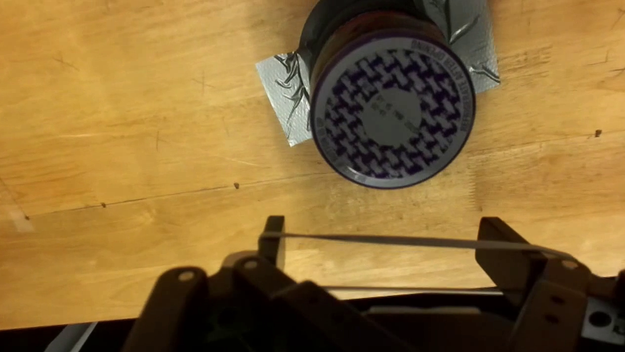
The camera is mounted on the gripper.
What's the camera's distance to pixel [110, 48] in centimeters?
=> 27.9
Compute the depth of pixel [267, 204] in camera coordinates. Give it in centimeters.
=> 33.5
Estimate the real-world distance between pixel [100, 259] and pixel [522, 138]. Give it in centimeters.
=> 41.9
From this vantage point, how far off is pixel [585, 100] in centimeters?
=> 26.9
Need to know how much deeper pixel [100, 259] is than pixel [522, 138]. Give it in centimeters.
=> 9.7
